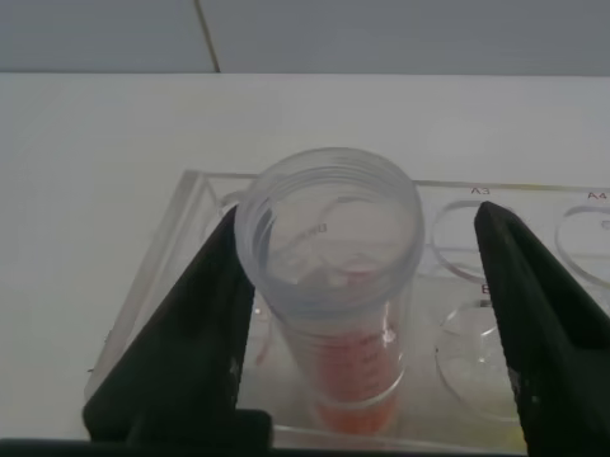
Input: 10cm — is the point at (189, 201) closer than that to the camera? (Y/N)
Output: N
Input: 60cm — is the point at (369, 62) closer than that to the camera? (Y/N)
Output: Y
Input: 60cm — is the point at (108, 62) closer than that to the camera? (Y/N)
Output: Y
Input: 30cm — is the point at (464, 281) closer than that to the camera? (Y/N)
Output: Y
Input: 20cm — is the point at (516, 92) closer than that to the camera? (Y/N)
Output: N
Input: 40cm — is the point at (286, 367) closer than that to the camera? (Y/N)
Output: Y
